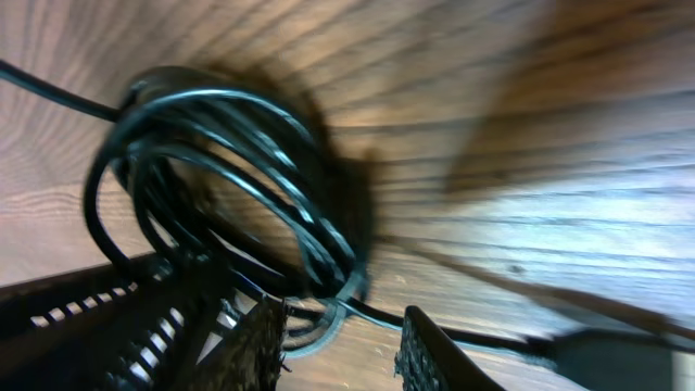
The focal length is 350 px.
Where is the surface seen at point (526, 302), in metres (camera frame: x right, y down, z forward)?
(0.058, 0.035, 0.112)

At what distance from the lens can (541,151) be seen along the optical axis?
8.4cm

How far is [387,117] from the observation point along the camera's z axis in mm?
99

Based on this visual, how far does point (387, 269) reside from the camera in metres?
0.136

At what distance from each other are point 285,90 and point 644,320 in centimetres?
12.2

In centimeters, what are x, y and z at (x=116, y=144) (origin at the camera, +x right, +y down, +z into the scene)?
(-8.1, -1.7, 12.4)

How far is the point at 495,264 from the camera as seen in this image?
0.359 feet

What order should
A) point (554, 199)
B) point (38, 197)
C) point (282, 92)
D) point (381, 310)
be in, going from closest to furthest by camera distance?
point (554, 199) < point (282, 92) < point (381, 310) < point (38, 197)

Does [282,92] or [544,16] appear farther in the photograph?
[282,92]

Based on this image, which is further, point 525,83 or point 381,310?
point 381,310

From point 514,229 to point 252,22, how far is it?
9.6cm

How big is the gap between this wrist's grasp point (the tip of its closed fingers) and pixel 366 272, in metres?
0.049

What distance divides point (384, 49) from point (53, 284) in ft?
0.456

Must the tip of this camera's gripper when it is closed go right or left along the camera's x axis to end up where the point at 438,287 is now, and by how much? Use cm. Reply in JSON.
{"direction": "right", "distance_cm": 3.4}

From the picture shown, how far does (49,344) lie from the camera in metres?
0.090

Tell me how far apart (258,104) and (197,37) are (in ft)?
0.124

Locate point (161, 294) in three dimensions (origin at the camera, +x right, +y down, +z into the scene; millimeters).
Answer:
(-64, 35, 122)

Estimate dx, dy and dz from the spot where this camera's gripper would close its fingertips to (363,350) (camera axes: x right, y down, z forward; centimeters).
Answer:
(1.0, 4.6, 8.7)

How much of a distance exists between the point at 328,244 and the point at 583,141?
73 mm

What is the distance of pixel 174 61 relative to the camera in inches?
5.03

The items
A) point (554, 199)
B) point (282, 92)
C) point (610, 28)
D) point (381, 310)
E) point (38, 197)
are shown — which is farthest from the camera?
point (38, 197)

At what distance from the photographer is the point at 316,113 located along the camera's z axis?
0.110m

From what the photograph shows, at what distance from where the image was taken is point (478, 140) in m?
0.090

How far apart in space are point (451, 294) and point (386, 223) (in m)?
0.036

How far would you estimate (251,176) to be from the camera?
4.42 inches

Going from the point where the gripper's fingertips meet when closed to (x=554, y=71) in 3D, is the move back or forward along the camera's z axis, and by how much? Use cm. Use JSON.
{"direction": "back", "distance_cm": 2.1}

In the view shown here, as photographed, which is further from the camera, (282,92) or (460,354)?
(282,92)
